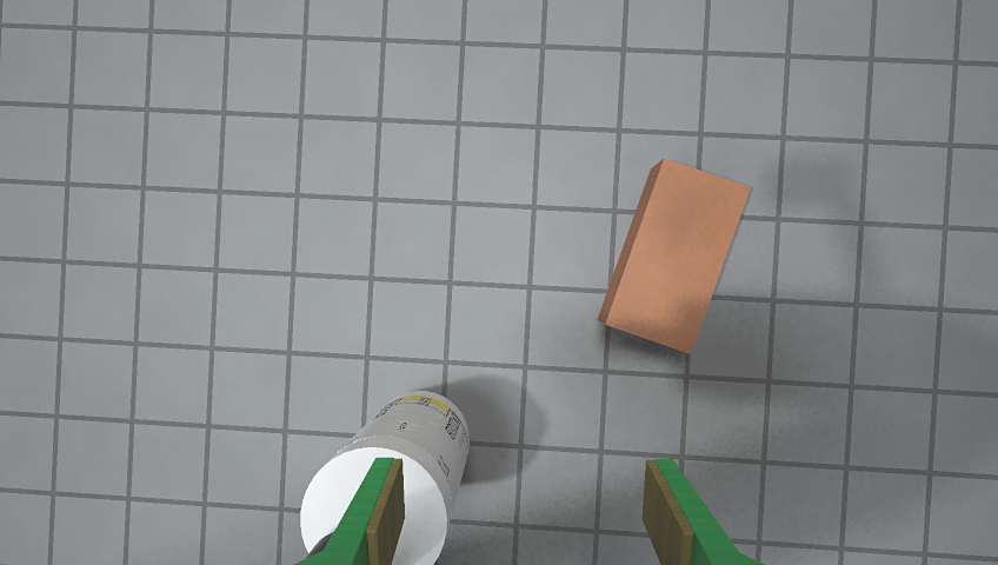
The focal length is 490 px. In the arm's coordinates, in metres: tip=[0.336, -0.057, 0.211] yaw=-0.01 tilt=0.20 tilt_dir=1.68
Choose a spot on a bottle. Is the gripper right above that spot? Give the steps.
Bottle: pixel (427, 474)
Spot straight below the gripper: (518, 362)
Offset right in the image ≈ -0.043 m
Offset up in the image ≈ -0.032 m
Image right, in the arm's axes = (cos(yaw), sin(yaw)) = (cos(-0.01), sin(-0.01)) = (1.000, -0.010)
Image up, in the arm's axes = (-sin(yaw), cos(yaw)) = (0.010, 1.000)
Move = offset right · image right + offset up · image up = -0.043 · (1.000, -0.010) + (-0.032) · (0.010, 1.000) = (-0.043, -0.032) m
Target = tip + move = (0.336, -0.057) + (-0.043, -0.032) = (0.293, -0.089) m
Length of the move = √((-0.043)² + (-0.032)²) = 0.054 m
Lined up (within 0.02 m)? 0.054 ≥ 0.02, so no
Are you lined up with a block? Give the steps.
Block: pixel (673, 254)
Spot straight below the gripper: (518, 362)
Offset right in the image ≈ 0.097 m
Offset up in the image ≈ 0.073 m
Image right, in the arm's axes = (cos(yaw), sin(yaw)) = (cos(-0.01), sin(-0.01)) = (1.000, -0.010)
Image up, in the arm's axes = (-sin(yaw), cos(yaw)) = (0.010, 1.000)
Move = offset right · image right + offset up · image up = 0.097 · (1.000, -0.010) + 0.073 · (0.010, 1.000) = (0.098, 0.072) m
Target = tip + move = (0.336, -0.057) + (0.098, 0.072) = (0.434, 0.015) m
Length of the move = √(0.098² + 0.072²) = 0.122 m
Lined up (within 0.02 m)? 0.122 ≥ 0.02, so no
